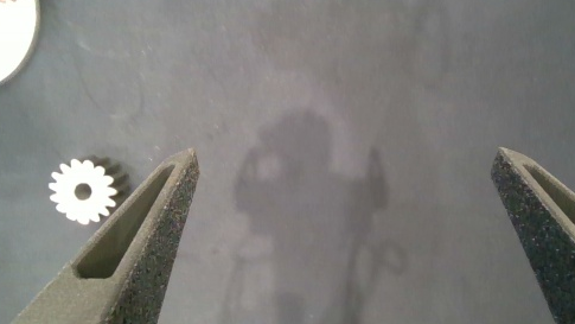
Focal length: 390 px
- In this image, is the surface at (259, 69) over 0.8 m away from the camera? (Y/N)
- N
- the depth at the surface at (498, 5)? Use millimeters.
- Approximately 318 mm
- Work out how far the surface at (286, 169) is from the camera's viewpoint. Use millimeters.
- Approximately 337 mm
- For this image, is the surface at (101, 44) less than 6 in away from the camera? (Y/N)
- N
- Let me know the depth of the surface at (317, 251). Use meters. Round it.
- Approximately 0.35 m
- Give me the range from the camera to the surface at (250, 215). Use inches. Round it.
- Approximately 13 in
